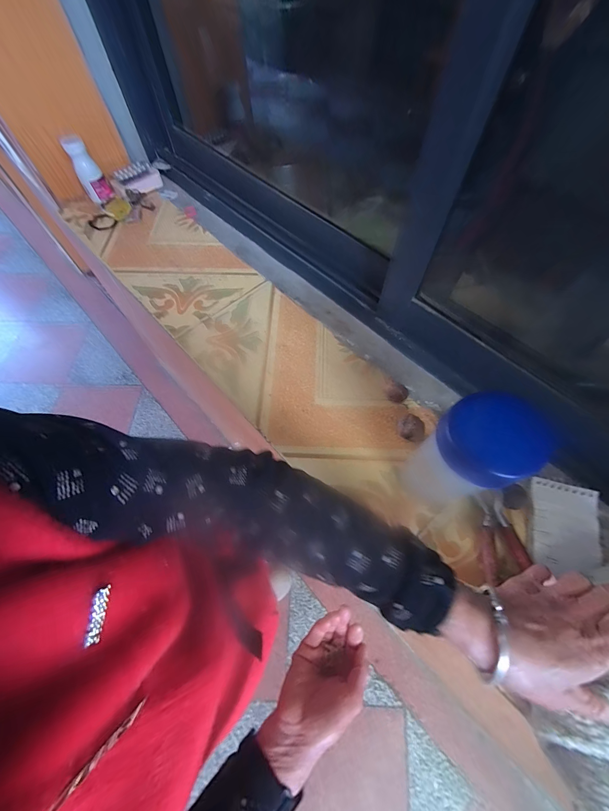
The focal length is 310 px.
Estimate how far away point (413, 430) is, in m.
0.406
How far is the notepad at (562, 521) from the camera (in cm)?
37.2
